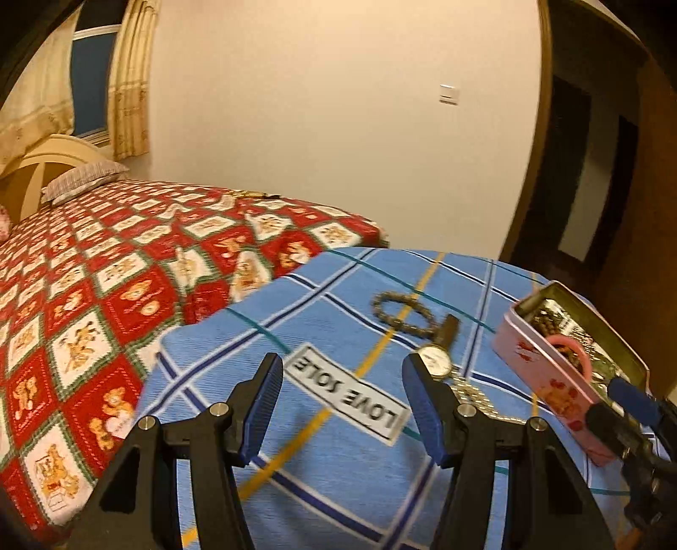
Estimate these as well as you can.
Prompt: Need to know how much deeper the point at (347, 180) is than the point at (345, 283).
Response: 105.9cm

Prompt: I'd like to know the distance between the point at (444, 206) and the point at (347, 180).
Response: 53.4cm

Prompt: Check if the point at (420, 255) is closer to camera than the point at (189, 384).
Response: No

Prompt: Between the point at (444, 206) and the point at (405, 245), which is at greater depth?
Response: The point at (405, 245)

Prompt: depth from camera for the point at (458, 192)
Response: 111.8cm

